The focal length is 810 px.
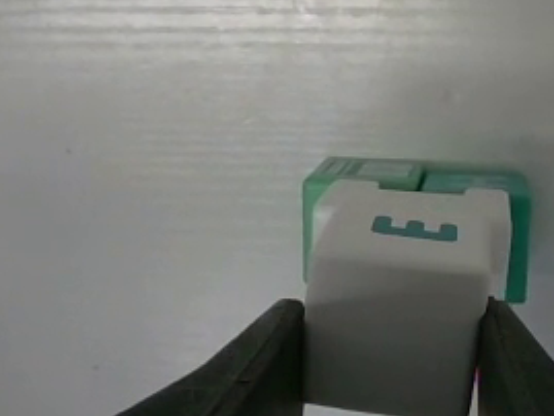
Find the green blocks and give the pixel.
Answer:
(456, 178)

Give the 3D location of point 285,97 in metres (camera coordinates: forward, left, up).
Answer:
(0.238, -0.003, 0.032)

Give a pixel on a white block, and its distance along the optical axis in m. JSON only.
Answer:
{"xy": [402, 297], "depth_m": 0.133}

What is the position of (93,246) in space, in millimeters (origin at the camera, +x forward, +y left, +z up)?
(265, 56, -12)

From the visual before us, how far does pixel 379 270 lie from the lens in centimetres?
13.4

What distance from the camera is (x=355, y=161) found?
233mm

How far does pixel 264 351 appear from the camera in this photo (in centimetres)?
11.6

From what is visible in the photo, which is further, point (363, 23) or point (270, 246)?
point (270, 246)

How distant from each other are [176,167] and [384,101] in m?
0.07

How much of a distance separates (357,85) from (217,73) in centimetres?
4.1

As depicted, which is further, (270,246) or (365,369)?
(270,246)

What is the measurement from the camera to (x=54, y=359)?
0.28m

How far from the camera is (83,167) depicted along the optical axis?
0.26 meters

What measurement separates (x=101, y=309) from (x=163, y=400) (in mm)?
175

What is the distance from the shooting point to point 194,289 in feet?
0.85

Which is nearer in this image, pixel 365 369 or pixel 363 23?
pixel 365 369

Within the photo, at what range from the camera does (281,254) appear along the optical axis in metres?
0.25

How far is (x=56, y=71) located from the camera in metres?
0.25

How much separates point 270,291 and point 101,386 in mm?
67
